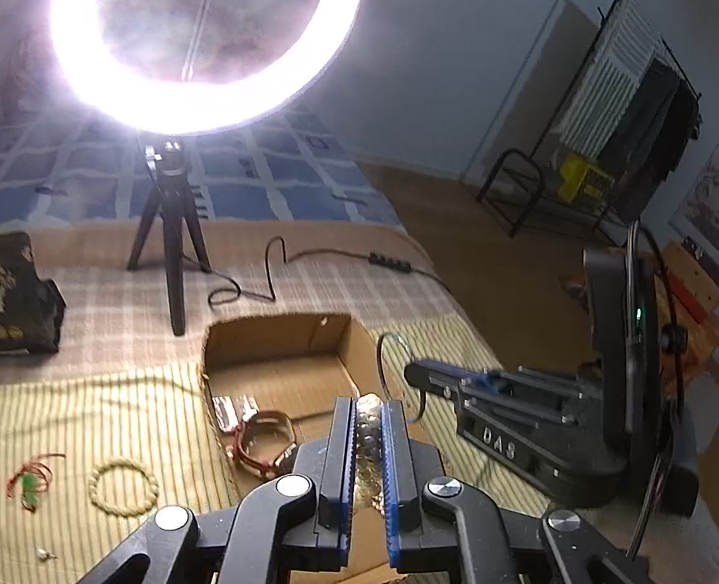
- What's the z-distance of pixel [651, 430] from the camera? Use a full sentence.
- Measured from the camera, pixel [651, 430] is 12 cm away.
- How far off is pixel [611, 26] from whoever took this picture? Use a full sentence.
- The depth of pixel [611, 26] is 126 cm.
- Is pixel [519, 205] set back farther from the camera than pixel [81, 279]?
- yes
